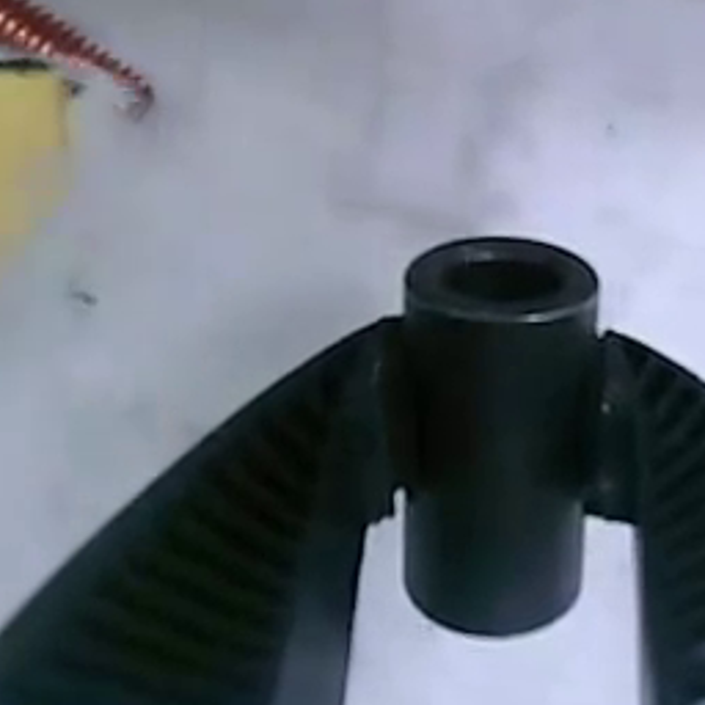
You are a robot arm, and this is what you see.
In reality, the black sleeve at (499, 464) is 19 mm wide.
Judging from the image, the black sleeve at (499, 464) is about 40 mm long.
